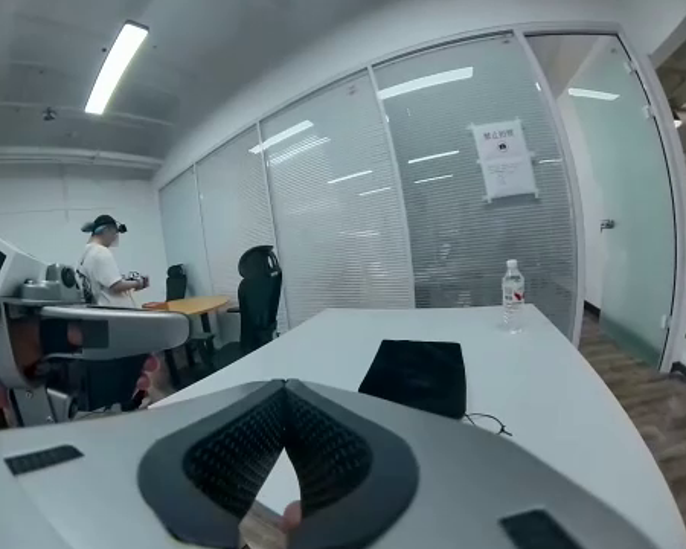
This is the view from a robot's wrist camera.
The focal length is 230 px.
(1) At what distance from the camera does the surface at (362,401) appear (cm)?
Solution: 8.7
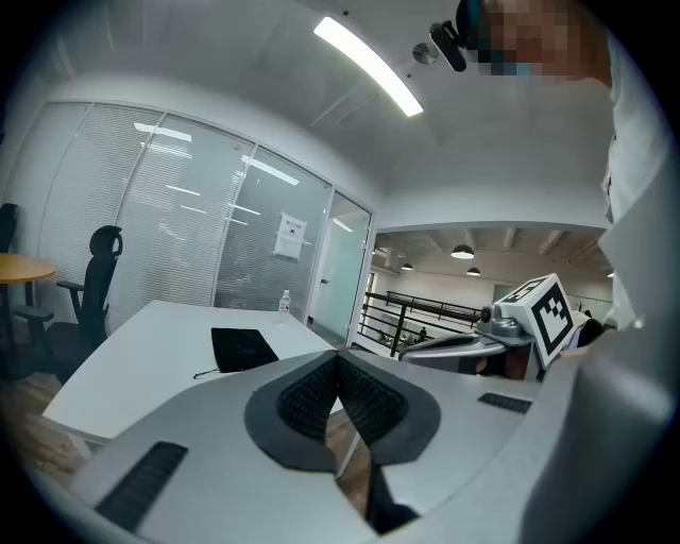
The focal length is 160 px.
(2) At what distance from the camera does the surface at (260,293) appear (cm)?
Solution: 163.9
